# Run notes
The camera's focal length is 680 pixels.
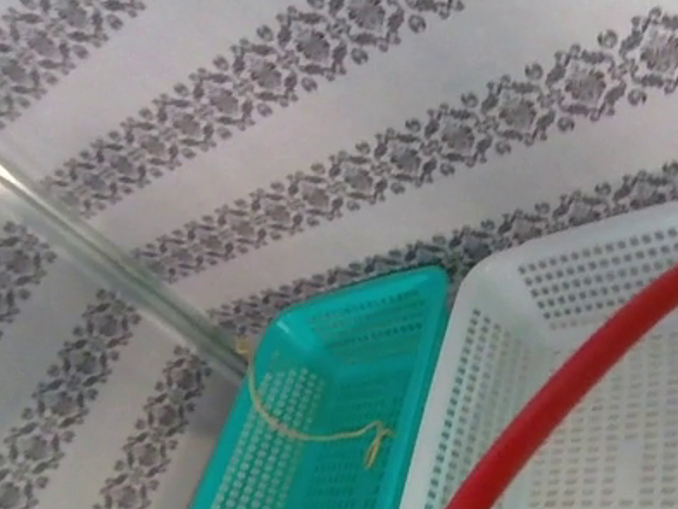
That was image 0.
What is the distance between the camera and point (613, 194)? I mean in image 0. 60.0 cm
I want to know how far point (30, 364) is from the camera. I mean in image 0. 81.5 cm
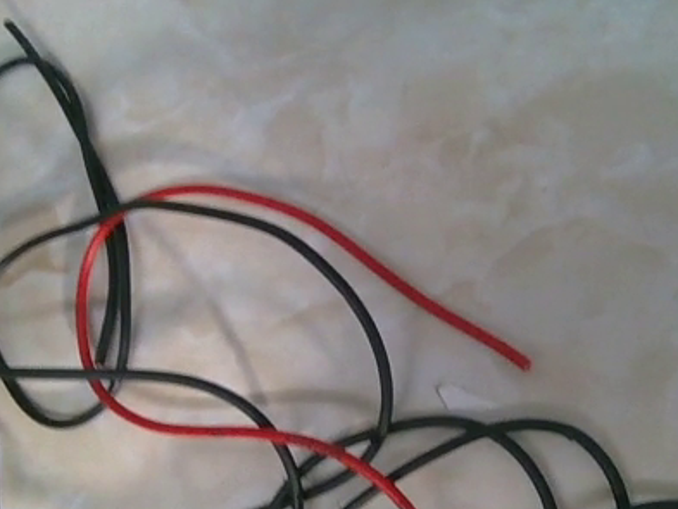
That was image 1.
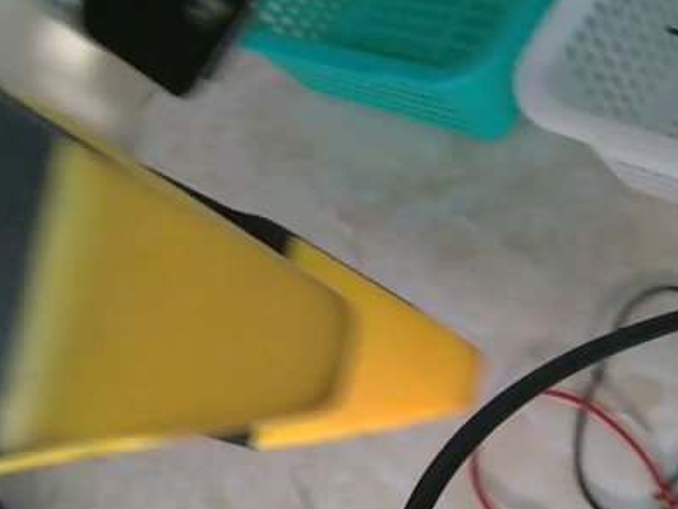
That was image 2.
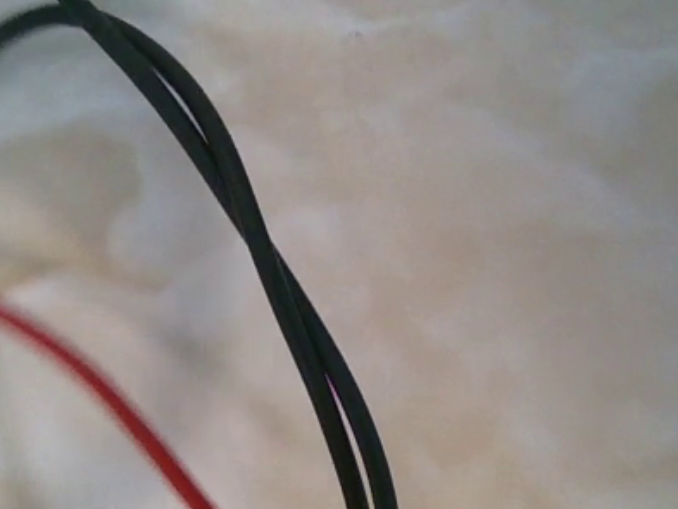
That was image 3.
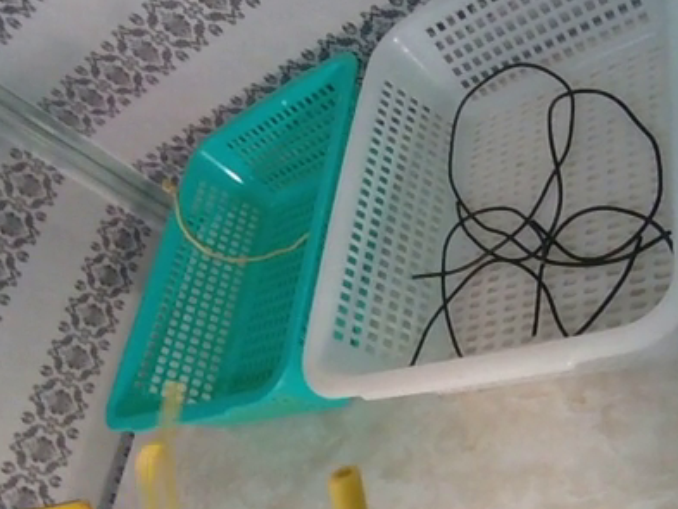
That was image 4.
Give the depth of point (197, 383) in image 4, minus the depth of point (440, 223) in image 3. 58.7 cm
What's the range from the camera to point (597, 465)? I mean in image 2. 33.1 cm
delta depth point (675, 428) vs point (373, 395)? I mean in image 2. 16.6 cm
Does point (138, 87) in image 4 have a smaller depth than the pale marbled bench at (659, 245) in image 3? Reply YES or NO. NO
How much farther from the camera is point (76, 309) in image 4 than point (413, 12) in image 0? 34.4 cm
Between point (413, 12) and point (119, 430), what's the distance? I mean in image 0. 63.2 cm
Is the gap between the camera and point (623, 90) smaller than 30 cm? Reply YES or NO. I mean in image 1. YES
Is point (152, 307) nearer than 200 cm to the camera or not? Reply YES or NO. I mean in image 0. YES
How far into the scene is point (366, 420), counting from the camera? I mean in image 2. 15.9 cm
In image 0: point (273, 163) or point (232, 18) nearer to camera Point (232, 18)
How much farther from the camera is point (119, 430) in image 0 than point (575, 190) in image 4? 37.7 cm
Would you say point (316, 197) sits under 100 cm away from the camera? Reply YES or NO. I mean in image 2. YES
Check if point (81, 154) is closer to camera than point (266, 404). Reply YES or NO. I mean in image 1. NO
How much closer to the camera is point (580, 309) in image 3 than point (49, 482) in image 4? 69.1 cm
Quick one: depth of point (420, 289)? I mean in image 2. 43.3 cm
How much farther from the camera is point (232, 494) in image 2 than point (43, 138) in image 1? 17.9 cm
